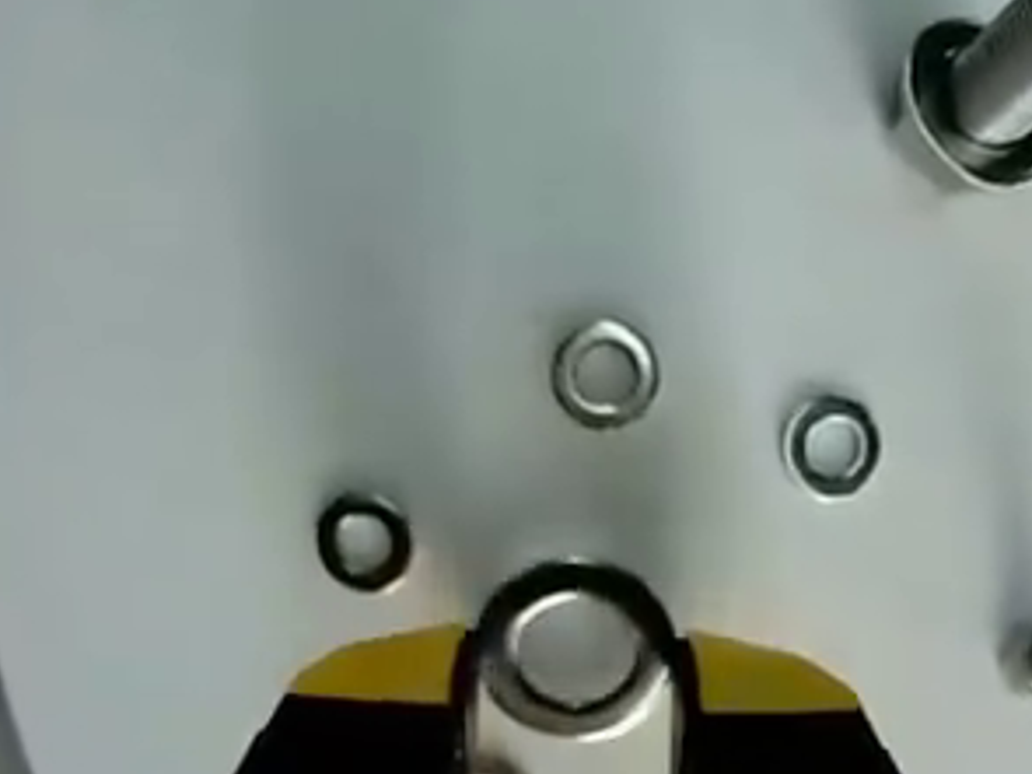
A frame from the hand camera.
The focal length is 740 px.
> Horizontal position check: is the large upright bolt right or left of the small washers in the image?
right
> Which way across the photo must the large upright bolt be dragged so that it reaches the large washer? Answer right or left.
left
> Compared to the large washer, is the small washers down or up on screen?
up
